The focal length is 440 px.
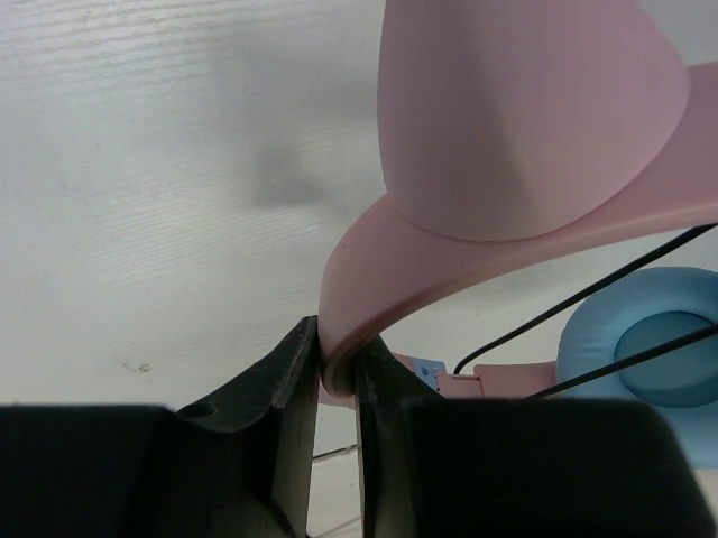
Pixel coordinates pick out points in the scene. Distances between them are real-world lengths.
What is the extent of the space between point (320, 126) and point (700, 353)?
0.21 metres

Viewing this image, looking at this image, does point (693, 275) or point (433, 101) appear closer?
point (433, 101)

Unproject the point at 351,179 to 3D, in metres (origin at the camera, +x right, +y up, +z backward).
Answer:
(-0.002, 0.059, -0.270)

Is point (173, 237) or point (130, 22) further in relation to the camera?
point (173, 237)

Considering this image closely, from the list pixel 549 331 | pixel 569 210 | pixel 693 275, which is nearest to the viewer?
pixel 569 210

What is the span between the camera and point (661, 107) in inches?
3.42

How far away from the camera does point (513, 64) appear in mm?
89

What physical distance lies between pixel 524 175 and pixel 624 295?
12.8cm

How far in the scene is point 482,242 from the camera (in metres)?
0.09

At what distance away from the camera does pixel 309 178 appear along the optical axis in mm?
264

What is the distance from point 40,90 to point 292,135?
0.12m

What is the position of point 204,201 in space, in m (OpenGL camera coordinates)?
(-0.088, 0.044, -0.256)

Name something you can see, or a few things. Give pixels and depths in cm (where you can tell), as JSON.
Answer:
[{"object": "thin black cable", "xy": [607, 281]}, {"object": "pink headband", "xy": [449, 263], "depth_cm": 9.4}]

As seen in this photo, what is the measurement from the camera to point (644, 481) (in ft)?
0.10

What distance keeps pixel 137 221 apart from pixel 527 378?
0.23m

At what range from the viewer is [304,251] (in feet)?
0.94

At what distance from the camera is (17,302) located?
26.0cm

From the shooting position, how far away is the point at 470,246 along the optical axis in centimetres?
9.3
